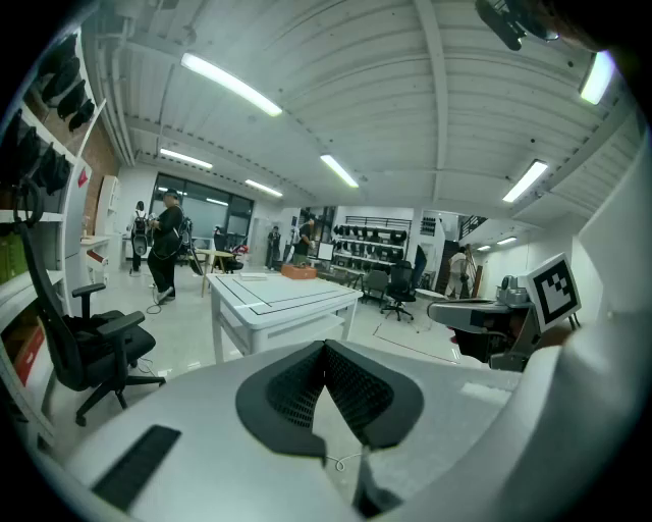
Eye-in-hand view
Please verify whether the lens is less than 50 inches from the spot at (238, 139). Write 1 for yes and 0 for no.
0

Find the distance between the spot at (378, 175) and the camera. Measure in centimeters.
Looks like 302.0 centimeters.

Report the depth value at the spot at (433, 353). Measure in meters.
The spot at (433, 353) sits about 1.597 meters away.

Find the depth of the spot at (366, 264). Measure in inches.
The depth is 151.2 inches.

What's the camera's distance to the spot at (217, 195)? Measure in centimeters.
The camera is 430.7 centimeters from the spot at (217, 195).

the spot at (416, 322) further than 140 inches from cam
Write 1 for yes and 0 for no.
0

